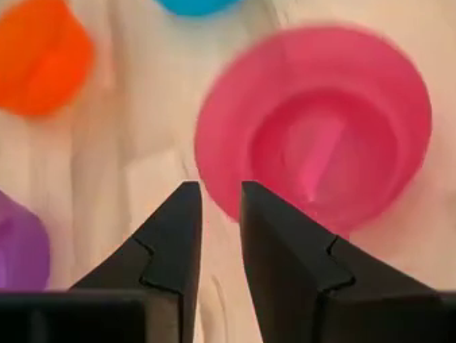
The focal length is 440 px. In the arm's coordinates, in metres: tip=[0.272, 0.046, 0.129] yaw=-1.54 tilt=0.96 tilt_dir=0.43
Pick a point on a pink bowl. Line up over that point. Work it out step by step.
Pink bowl: pixel (316, 127)
Spot straight below the gripper: (342, 279)
Error right in the image ≈ 0.000 m
Error up in the image ≈ 0.086 m
Image right, in the arm's axes = (cos(yaw), sin(yaw)) = (cos(-1.54), sin(-1.54)) = (0.031, -1.000)
Image up, in the arm's axes = (-sin(yaw), cos(yaw)) = (1.000, 0.031)
Move = error right × image right + error up × image up = 0.000 × (0.031, -1.000) + 0.086 × (1.000, 0.031) = (0.086, 0.003) m
New position = tip + move = (0.272, 0.046) + (0.086, 0.003) = (0.358, 0.049) m
Length of the move = √(0.086² + 0.003²) = 0.086 m
Lined up already (within 0.02 m)? 0.086 ≥ 0.02, so no
